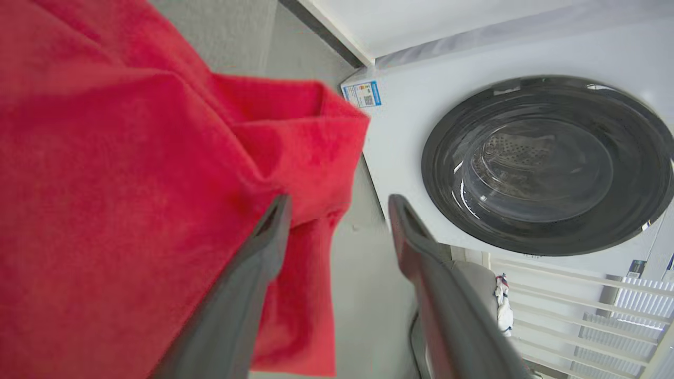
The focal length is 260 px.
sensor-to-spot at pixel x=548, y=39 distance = 0.400 meters.
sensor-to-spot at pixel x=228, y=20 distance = 0.150 meters.
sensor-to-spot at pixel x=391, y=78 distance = 0.573 meters.
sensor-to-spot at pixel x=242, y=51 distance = 0.160 meters.
